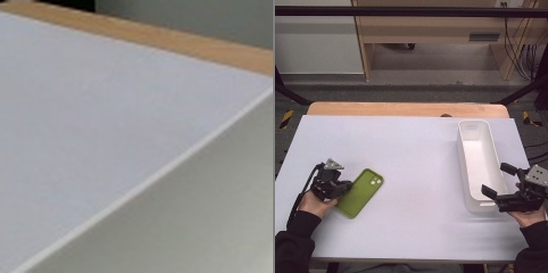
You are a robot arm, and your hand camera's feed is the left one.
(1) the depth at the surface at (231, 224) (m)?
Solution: 0.242 meters
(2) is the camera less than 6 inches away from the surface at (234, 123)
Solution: no
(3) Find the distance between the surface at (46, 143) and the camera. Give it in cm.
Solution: 39.0 centimeters
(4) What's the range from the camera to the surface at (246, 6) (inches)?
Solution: 63.6 inches
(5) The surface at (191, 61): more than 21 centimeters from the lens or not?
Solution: yes
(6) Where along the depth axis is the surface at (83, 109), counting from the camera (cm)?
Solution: 43.7 centimeters
